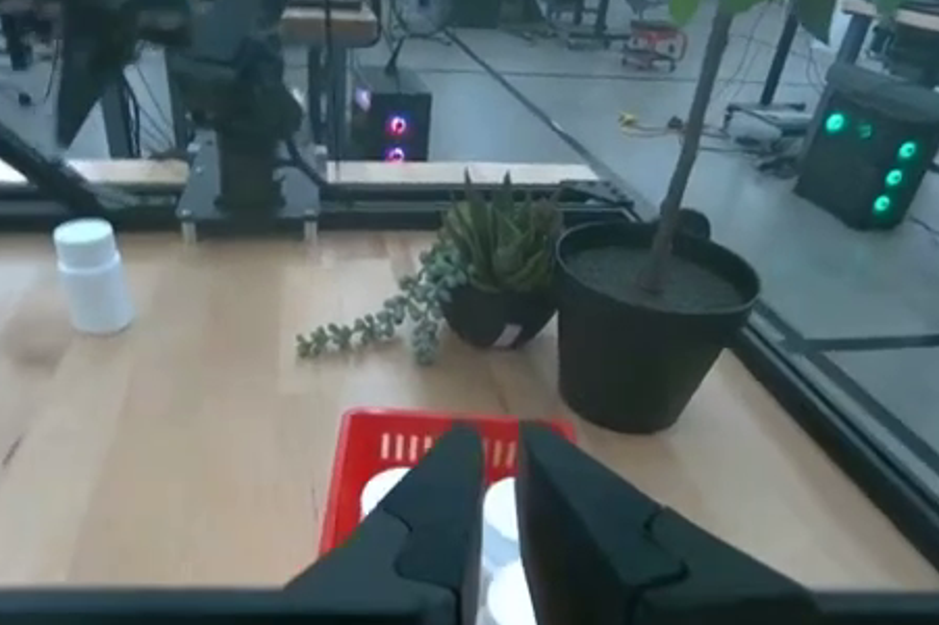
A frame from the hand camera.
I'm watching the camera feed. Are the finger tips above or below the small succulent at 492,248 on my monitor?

In the picture, the finger tips are below the small succulent at 492,248.

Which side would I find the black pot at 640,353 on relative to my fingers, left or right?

The answer is right.

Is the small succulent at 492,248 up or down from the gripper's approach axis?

In the gripper's own frame, pointing straight at the small succulent at 492,248 requires the gripper to move down.

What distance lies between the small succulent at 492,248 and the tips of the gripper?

The fingertips are 0.343 metres from the small succulent at 492,248.

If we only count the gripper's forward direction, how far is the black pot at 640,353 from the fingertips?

Close to 0.261 metres.

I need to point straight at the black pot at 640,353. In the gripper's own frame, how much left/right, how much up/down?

To center the black pot at 640,353 on the tool axis, the gripper moves 0.105 metres right and 0.077 metres down.

